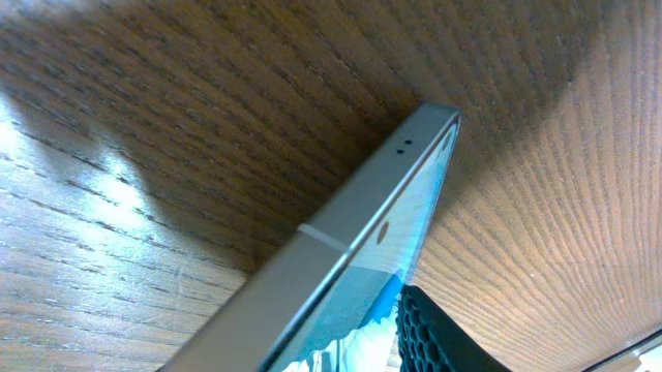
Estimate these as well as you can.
1. Who's farther from the camera here, the surface at [99, 222] or the surface at [484, 270]?
(a) the surface at [99, 222] (b) the surface at [484, 270]
b
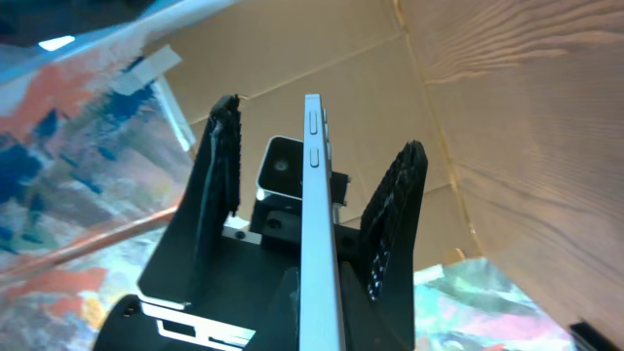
2. Who's farther from the camera here, the surface at [201, 67] or the surface at [511, 40]?
(a) the surface at [201, 67] (b) the surface at [511, 40]
a
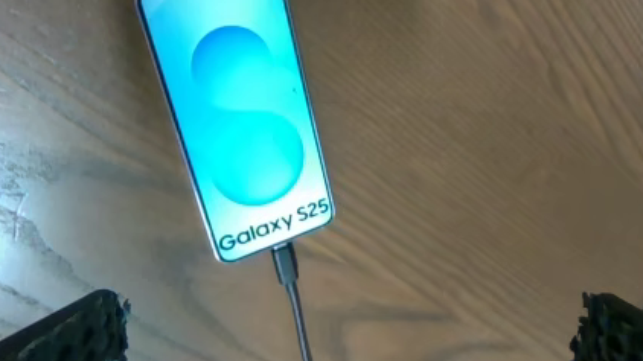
3. Who's farther from the camera here, the surface at [175, 290] or the surface at [534, 139]?
(a) the surface at [175, 290] (b) the surface at [534, 139]
b
